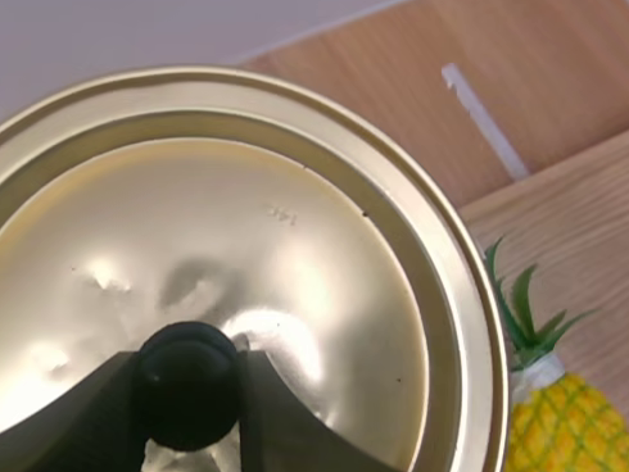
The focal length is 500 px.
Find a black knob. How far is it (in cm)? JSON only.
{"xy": [186, 381], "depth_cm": 11.1}
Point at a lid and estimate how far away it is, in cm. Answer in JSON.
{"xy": [149, 199], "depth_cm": 14.3}
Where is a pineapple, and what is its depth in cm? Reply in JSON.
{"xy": [574, 468], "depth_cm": 20.1}
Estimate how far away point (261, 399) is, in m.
0.09
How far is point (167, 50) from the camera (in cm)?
31.5
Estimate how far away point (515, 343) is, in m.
0.22
